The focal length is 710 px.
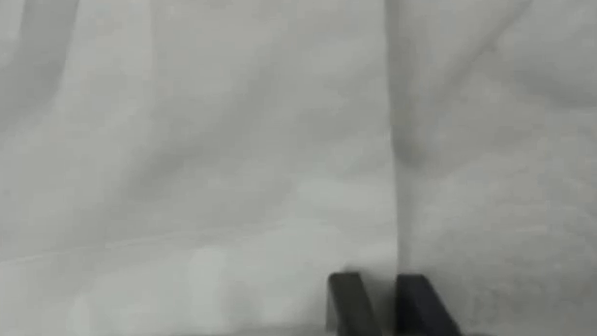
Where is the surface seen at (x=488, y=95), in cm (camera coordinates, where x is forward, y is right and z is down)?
(16.7, 4.3, -1.6)

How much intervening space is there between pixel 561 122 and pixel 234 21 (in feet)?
0.261

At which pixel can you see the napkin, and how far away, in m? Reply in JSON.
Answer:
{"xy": [193, 111], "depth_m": 0.162}

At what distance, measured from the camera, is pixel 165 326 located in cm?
18.7

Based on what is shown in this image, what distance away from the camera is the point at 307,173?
17.1 centimetres

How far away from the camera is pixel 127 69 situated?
0.158 meters

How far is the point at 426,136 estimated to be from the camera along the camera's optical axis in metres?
0.170

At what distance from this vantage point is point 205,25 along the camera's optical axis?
0.154 metres

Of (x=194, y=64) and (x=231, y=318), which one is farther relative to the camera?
(x=231, y=318)

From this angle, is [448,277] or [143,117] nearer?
[143,117]

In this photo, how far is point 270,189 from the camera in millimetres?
172

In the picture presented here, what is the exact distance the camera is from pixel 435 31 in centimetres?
16.0

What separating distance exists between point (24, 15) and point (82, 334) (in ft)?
0.277

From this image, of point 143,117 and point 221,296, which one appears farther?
point 221,296

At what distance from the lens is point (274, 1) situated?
0.502 ft

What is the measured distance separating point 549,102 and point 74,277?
123 mm

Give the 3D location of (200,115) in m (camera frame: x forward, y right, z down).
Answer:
(0.163, -0.022, -0.012)

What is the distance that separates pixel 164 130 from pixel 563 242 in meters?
0.105
